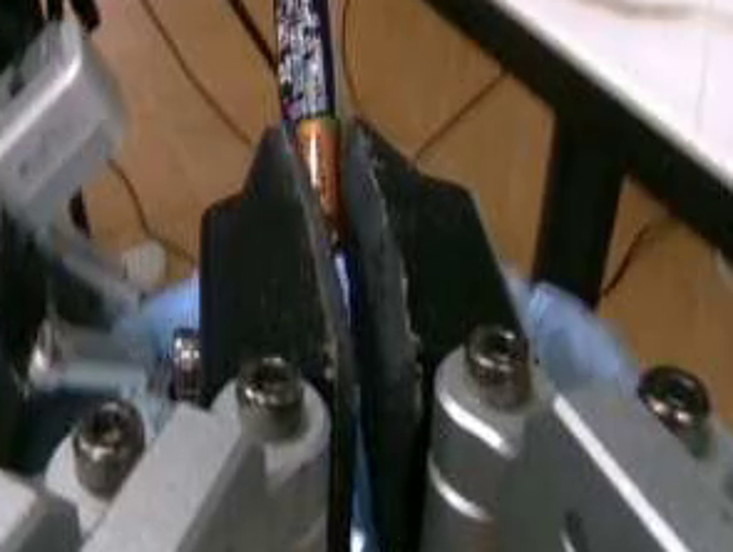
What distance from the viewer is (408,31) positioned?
5.518ft

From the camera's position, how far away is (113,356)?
0.772ft

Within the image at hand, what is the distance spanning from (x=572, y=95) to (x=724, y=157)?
0.076 meters

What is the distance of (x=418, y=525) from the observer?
104mm

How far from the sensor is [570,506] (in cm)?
8.3

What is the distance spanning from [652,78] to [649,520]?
10.66 inches

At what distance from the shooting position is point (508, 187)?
1395 mm

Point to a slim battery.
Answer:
(306, 70)

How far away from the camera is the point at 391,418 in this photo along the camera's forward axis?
0.101m

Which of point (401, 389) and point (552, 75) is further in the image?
point (552, 75)

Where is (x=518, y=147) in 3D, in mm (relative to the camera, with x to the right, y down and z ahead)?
(255, -170, 1443)

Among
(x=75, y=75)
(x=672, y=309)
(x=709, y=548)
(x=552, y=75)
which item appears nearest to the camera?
(x=709, y=548)

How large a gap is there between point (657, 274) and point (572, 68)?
3.159 ft

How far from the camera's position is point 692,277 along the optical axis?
1236 mm

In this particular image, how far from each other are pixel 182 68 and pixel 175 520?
1.761 m

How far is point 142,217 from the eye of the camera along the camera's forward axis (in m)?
1.508

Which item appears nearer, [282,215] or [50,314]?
[282,215]

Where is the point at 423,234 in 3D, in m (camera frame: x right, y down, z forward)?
(0.007, -0.005, 0.113)
